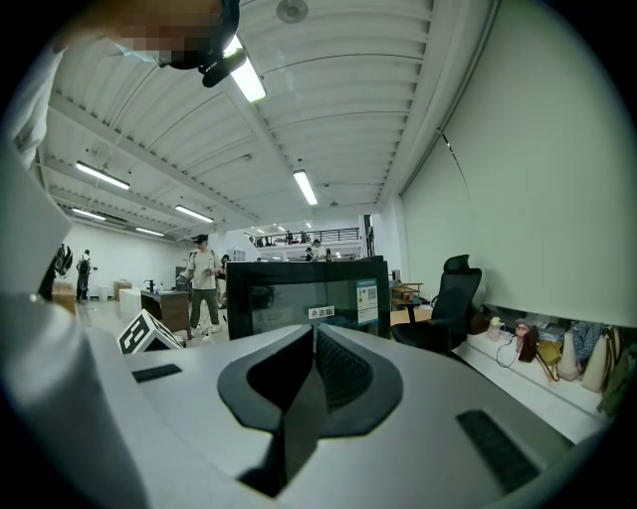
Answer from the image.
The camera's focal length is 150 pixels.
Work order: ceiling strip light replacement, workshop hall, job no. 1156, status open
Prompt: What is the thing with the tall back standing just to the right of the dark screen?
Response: It is an office chair with a headrest.

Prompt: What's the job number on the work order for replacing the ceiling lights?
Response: Job no. 1156

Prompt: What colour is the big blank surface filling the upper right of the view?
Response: It is a pale, slightly greenish white.

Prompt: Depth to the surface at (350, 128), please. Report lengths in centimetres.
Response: 168cm

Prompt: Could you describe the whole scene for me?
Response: This is a wide fisheye view of a bright indoor workspace with a white ribbed ceiling and strip lights. A dark screen stands in the middle, with a chair and a ledge of assorted items to the right. Several people are standing in the background, and part of someone close to the camera shows at the top left.

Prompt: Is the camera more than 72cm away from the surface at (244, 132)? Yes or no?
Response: Yes

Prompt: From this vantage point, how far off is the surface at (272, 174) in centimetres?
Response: 255cm

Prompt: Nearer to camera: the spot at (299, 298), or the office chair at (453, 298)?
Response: The spot at (299, 298)

